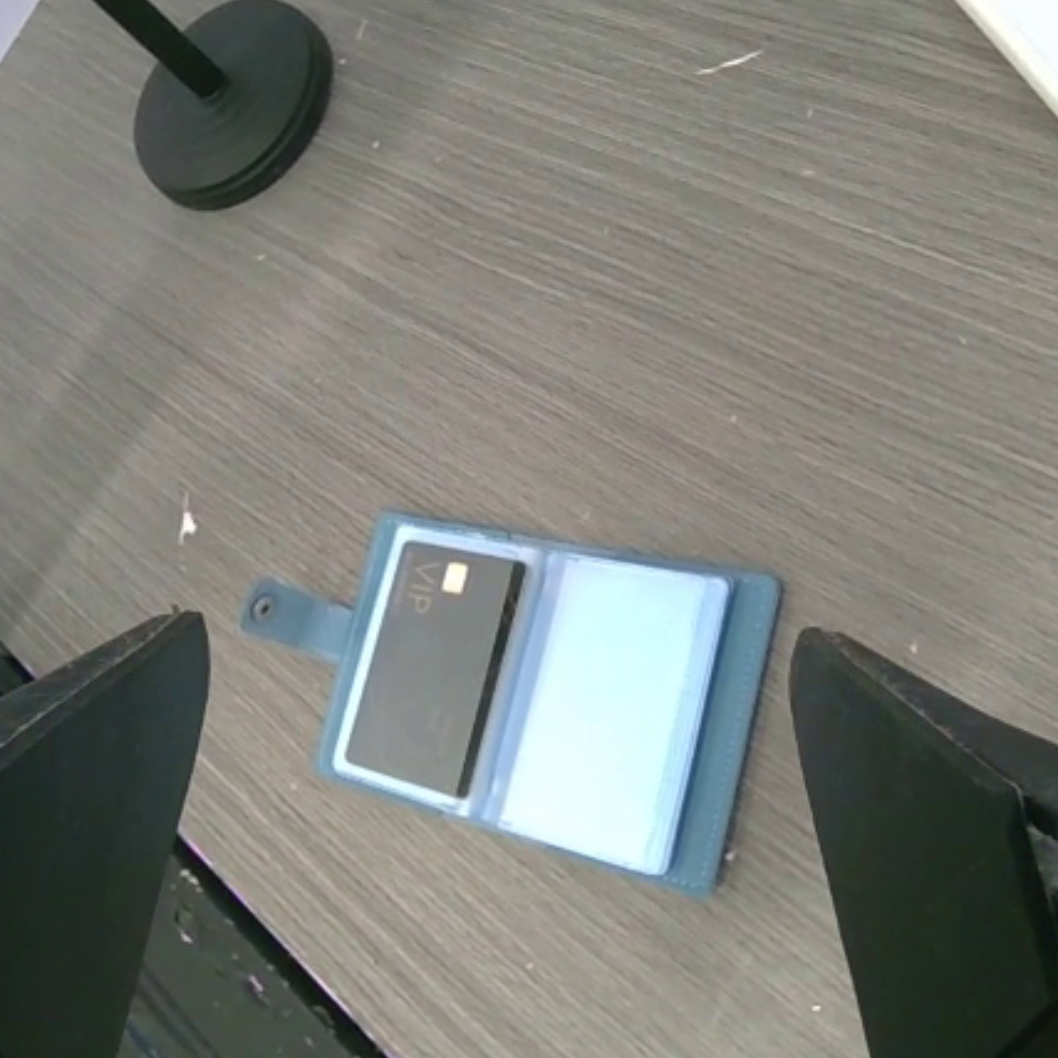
Would a photo of the black credit card near [434, 672] taken from the same distance as one of the light-blue card holder near [630, 675] show it smaller? Return JSON.
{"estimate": "yes"}
Is the arm more likely to bump nearby things while moving the black credit card near [434, 672] than while moving the light-blue card holder near [630, 675]? Return JSON.
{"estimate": "no"}
